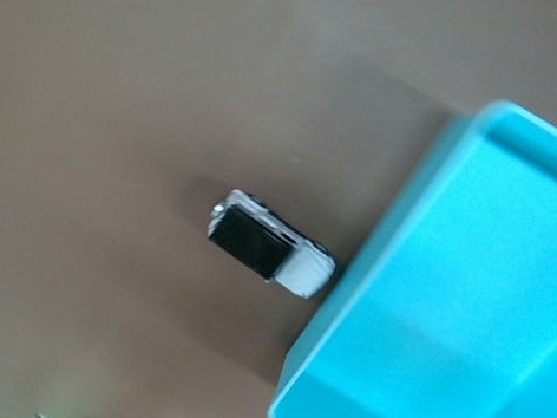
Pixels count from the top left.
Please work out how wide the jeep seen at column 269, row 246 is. I'd put it at 2.1 inches.
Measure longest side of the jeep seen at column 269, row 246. I'd say 4.9 inches.
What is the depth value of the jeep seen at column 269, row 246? The depth is 16.1 inches.
